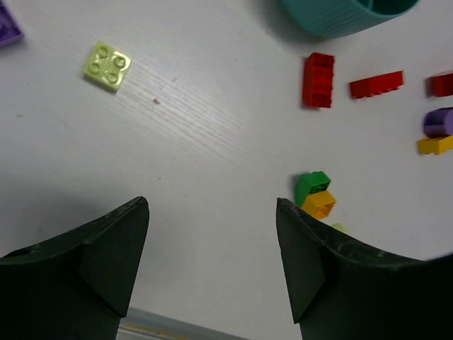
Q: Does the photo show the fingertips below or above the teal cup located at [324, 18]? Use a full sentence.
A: The fingertips appear below the teal cup located at [324, 18] in the photo.
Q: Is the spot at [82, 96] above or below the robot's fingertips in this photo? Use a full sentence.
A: In the photo, the spot at [82, 96] is above the robot's fingertips.
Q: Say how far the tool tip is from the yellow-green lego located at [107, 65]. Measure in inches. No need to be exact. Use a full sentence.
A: Distance from the claw tips to the yellow-green lego located at [107, 65] is estimated at 7 inches.
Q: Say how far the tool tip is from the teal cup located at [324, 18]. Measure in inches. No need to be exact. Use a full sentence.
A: Distance from the claw tips to the teal cup located at [324, 18] is estimated at 10 inches.
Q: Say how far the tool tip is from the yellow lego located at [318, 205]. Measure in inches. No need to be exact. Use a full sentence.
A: Distance from the claw tips to the yellow lego located at [318, 205] is estimated at 9 inches.
